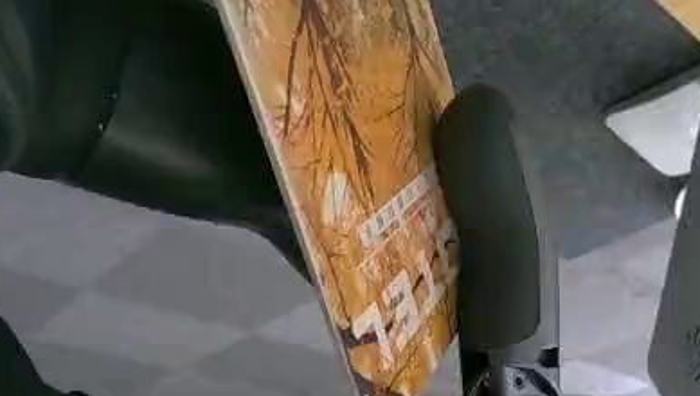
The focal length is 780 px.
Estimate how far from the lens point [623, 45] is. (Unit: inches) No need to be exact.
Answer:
51 in
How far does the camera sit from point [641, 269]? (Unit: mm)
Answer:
1998 mm
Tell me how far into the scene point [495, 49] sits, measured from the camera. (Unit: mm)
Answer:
1325 mm
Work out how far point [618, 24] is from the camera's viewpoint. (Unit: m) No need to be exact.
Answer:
1.25 m
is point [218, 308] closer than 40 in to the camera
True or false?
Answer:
false
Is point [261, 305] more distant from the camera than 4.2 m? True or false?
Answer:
false
